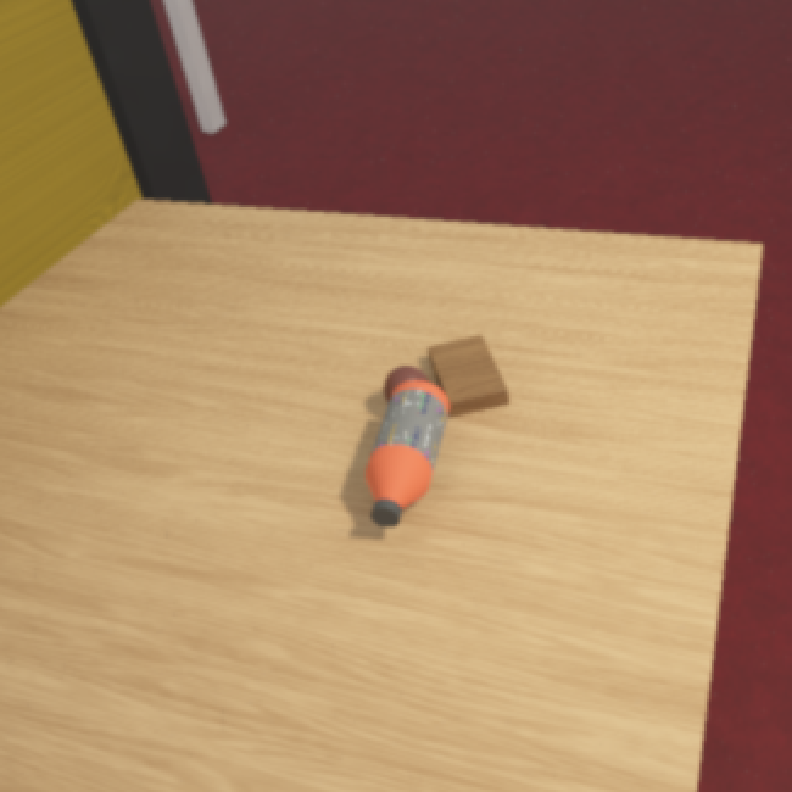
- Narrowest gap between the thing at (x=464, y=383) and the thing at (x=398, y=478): 15 millimetres
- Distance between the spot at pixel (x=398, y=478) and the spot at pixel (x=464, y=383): 202 millimetres
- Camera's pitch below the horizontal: 38°
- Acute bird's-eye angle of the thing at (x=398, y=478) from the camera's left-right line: 77°
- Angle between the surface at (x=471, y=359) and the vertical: 90°
